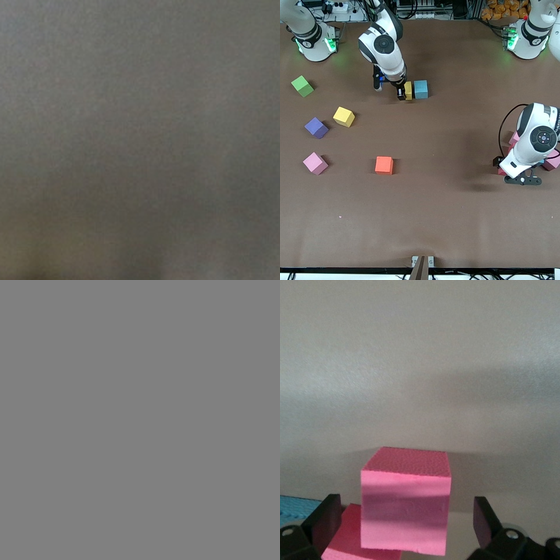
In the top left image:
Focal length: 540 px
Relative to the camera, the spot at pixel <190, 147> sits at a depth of 168 millimetres.
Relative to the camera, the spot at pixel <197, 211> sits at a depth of 171 millimetres.
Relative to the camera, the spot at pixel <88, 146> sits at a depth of 161 millimetres.
